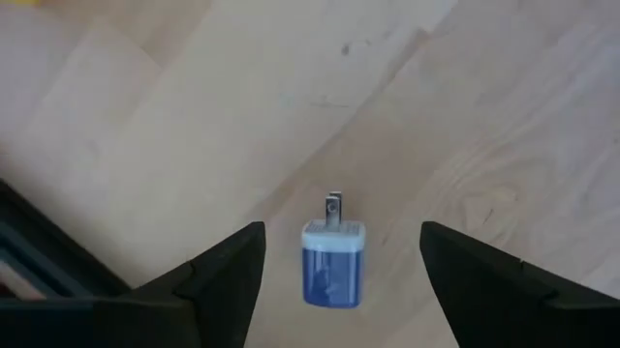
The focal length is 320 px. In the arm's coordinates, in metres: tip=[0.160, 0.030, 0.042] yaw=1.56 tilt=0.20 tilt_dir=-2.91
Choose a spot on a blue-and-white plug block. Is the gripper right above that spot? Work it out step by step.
Blue-and-white plug block: at (333, 266)
Spot straight below the gripper: (338, 203)
Gap right in the picture: about -0.003 m
Gap up in the picture: about -0.023 m
Picture right, in the arm's axes = (cos(yaw), sin(yaw)) = (cos(1.56), sin(1.56)) = (0.011, 1.000)
Picture up, in the arm's axes = (-sin(yaw), cos(yaw)) = (-1.000, 0.011)
Move = gap right * picture right + gap up * picture up = -0.003 * (0.011, 1.000) + (-0.023) * (-1.000, 0.011) = (0.023, -0.003) m
Goal = tip + move = (0.160, 0.030) + (0.023, -0.003) = (0.183, 0.027) m
Distance to move = sqrt(0.023^2 + (-0.003)^2) = 0.023 m
Lined up (within 0.02 m)? 0.023 >= 0.02, so no
